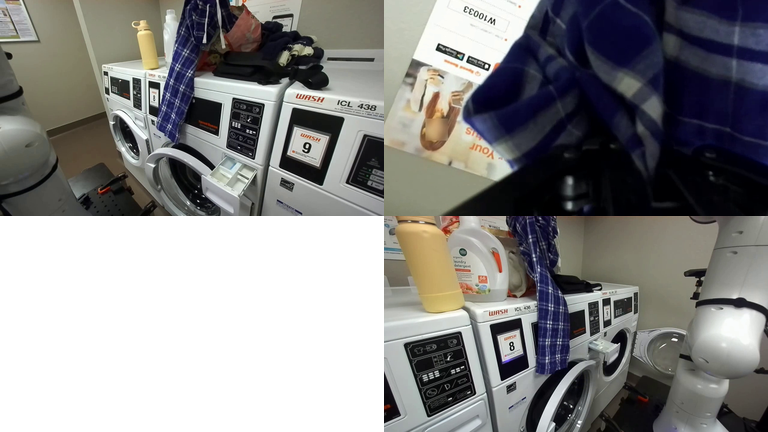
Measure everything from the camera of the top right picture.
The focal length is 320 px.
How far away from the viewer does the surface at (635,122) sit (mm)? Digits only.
124
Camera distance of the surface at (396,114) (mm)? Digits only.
694
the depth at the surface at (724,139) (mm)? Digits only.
131
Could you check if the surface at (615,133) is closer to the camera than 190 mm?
yes
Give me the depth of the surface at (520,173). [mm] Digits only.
108
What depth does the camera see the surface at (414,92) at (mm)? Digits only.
702
